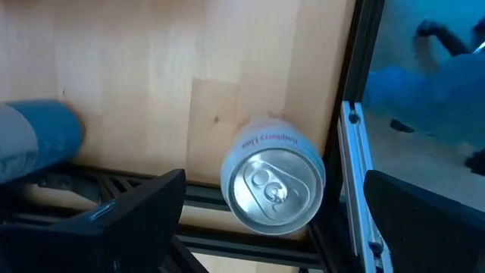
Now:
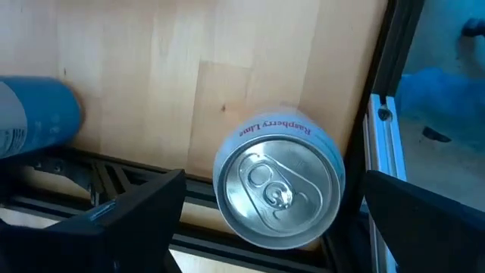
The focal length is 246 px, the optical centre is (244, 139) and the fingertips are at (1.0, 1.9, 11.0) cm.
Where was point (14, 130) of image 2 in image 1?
[26, 151]
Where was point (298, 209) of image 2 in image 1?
[292, 202]
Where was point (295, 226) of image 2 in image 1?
[289, 216]
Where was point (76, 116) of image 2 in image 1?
[78, 134]
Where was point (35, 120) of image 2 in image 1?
[44, 140]
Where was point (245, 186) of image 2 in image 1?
[249, 187]
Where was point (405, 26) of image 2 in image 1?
[368, 39]
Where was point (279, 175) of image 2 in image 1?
[275, 177]
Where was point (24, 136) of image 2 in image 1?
[36, 155]
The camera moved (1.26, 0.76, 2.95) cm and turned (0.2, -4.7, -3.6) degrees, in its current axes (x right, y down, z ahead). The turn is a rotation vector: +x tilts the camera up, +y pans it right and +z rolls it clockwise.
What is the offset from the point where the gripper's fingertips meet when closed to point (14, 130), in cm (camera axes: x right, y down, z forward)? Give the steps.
Match in image 1: (26, 151)
Lens distortion: small
Corrected for the turn = (26, 151) rotated by (-0.2, 4.7, 3.6) degrees = (59, 139)
Disparity in x = 59 - 14 = 45 px
Pixels from centre = 59 - 244 = -185 px
Depth = (focal length * move right - pixels from centre * move ahead) / disparity = (246 * 1.26 - (-185) * 2.95) / 45 = (309.96 - (-545.75)) / 45 = 855.71 / 45 = 19.0 cm
Right of the camera: about -18.0 cm
Down from the camera: about -0.6 cm
Offset = (right, down, depth) - fingertips = (-18.0, -0.6, 19.0) - (1.0, 1.9, 11.0) = (-19.0, -2.5, 8.0) cm
Would closing now pinch that exact spot? no
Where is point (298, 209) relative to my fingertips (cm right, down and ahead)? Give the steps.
Match in image 1: (292, 202)
Lens distortion: small
Corrected for the turn = (292, 202) rotated by (-0.2, 4.7, 3.6) degrees = (309, 208)
Disparity in x = 309 - 298 = 11 px
Pixels from centre = 309 - 244 = 65 px
Depth = (focal length * move right - pixels from centre * move ahead) / disparity = (246 * 1.26 - 65 * 2.95) / 11 = (309.96 - 191.75) / 11 = 118.21 / 11 = 10.7 cm
Right of the camera = (x - centre x) * depth / focal length = (298 - 244) * 10.7 / 246 = 2.3 cm
Down from the camera = (y - centre y) * depth / focal length = (209 - 139) * 10.7 / 246 = 3.0 cm
Offset = (right, down, depth) - fingertips = (2.3, 3.0, 10.7) - (1.0, 1.9, 11.0) = (1.3, 1.1, -0.3) cm
Would closing now pinch that exact spot? maybe
